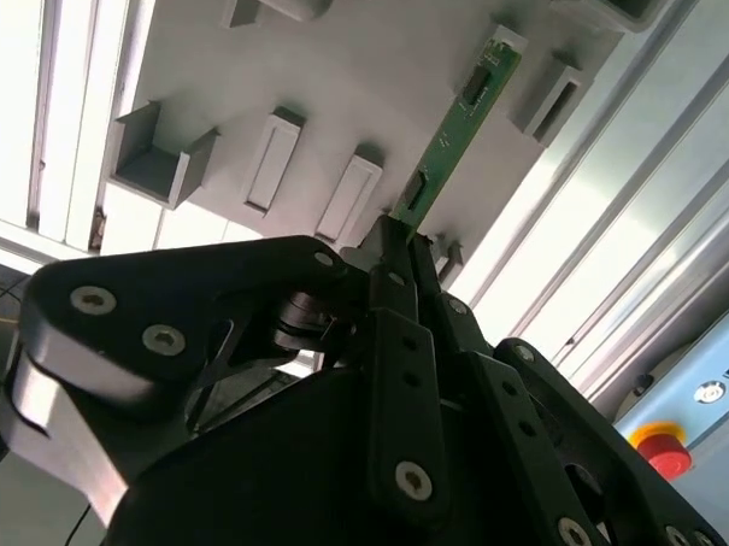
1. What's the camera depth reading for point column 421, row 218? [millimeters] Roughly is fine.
160 mm.
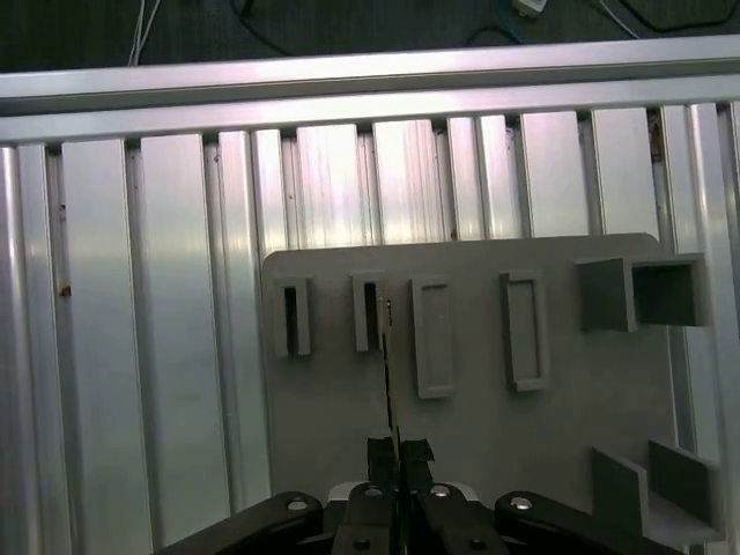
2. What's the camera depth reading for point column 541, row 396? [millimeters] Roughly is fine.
231 mm.
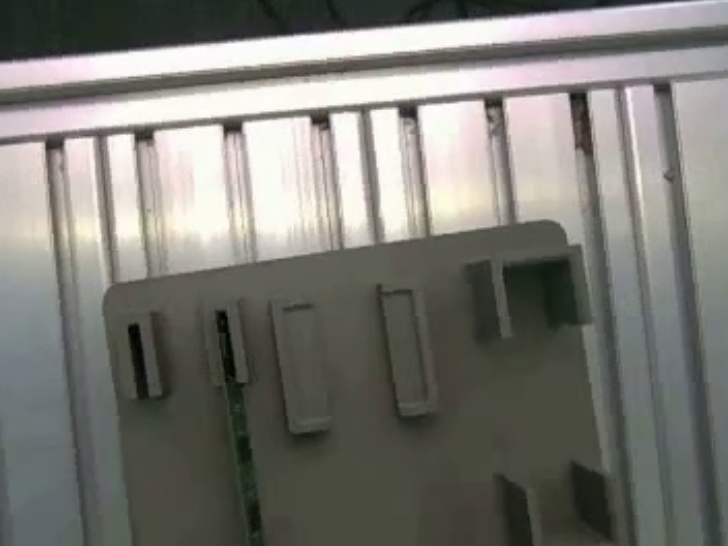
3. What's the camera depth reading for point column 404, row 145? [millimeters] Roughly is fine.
377 mm.
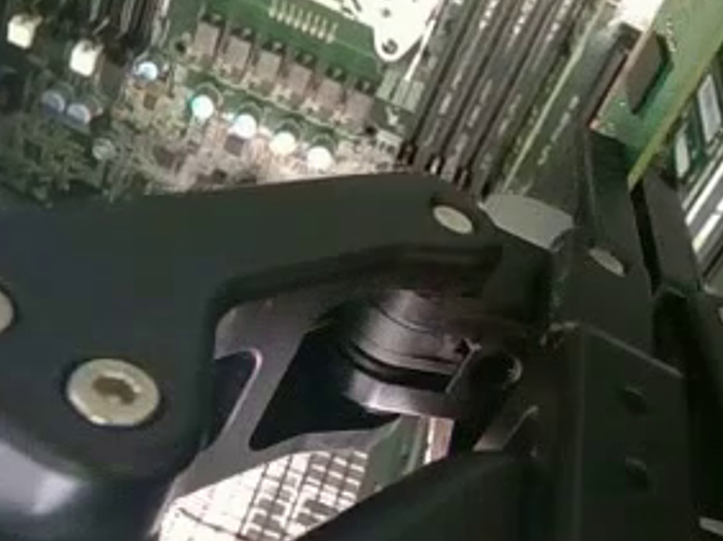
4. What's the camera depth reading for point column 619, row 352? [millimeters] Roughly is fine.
100 mm.
